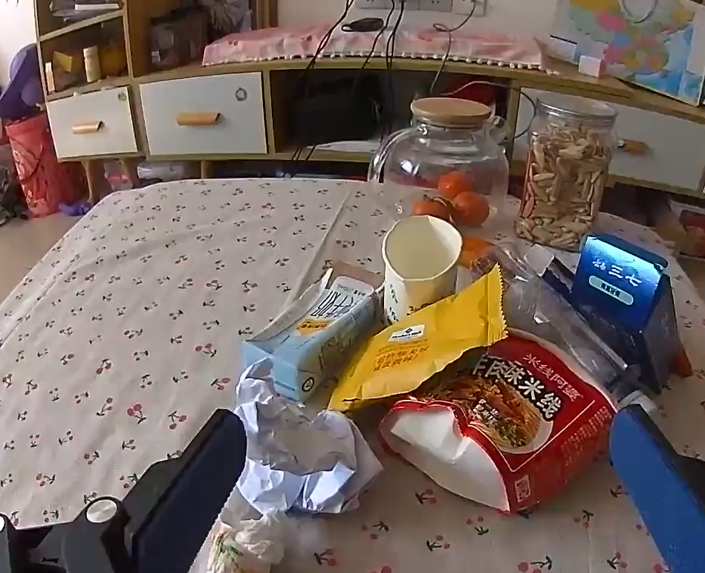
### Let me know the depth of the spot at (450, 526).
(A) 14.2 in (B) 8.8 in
(B) 8.8 in

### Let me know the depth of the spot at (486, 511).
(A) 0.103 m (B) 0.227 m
(B) 0.227 m

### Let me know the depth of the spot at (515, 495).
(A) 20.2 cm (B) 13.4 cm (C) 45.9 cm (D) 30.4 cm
(A) 20.2 cm

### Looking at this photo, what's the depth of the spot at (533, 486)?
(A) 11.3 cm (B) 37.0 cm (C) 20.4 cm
(C) 20.4 cm

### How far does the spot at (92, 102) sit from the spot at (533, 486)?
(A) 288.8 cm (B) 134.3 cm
(B) 134.3 cm

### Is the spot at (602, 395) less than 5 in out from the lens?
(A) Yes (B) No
(B) No

